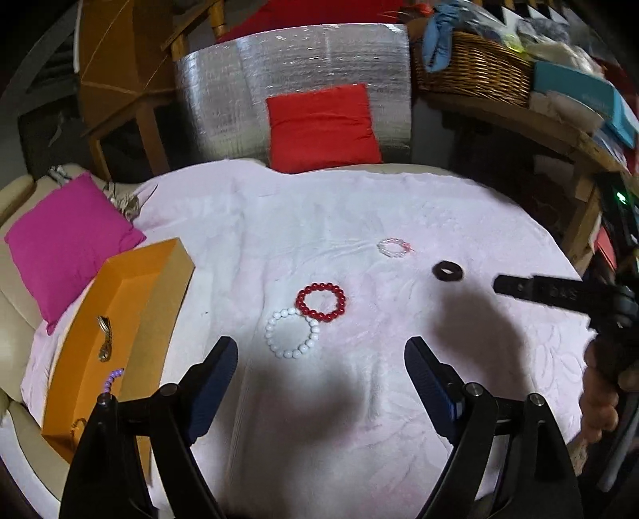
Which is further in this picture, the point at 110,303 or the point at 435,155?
the point at 435,155

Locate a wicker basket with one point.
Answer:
(475, 68)

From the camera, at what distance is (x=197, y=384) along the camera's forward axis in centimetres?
7.3

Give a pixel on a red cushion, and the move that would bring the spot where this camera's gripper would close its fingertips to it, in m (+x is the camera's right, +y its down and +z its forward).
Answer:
[323,127], offset (0.018, -0.566, 0.648)

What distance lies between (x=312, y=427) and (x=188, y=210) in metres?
0.624

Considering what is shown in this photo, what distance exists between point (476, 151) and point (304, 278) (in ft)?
3.471

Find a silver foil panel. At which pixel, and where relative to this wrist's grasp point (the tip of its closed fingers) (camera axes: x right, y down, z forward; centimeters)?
[291, 80], offset (-11.1, -83.1, 63.9)

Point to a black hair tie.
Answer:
(447, 271)

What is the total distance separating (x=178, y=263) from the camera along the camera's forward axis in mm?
328

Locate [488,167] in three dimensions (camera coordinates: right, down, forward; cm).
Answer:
(72.6, -45.6, 79.0)

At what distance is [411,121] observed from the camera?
0.870 m

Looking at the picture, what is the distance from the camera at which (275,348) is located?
256 mm

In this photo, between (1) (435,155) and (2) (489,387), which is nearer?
(2) (489,387)

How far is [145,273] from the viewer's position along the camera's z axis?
37.8 cm

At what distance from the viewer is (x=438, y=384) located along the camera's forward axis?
0.075m

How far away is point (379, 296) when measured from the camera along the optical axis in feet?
0.956

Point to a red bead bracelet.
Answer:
(321, 302)

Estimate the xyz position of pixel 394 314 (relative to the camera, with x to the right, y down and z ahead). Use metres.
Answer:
(0.086, 0.046, 0.269)

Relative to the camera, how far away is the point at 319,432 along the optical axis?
0.187 m

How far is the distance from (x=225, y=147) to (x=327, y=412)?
1.140m

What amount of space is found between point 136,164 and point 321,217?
95.3cm

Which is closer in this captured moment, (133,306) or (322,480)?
(322,480)

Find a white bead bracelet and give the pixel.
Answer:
(292,335)
